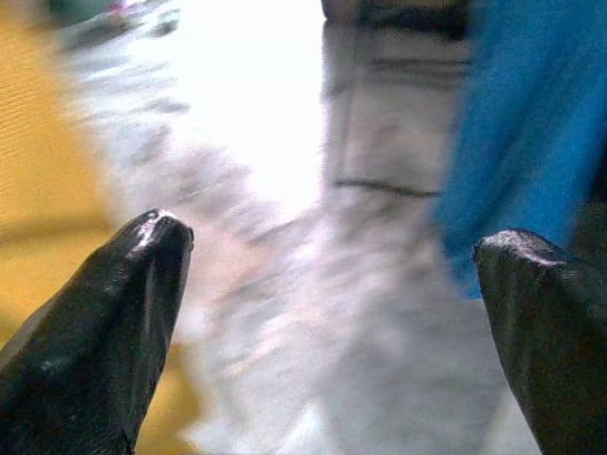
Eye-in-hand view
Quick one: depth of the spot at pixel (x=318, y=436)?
80.1 cm.
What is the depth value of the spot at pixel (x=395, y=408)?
That's 83.2 cm.
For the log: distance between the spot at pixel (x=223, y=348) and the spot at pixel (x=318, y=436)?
I'd say 25.1 cm.
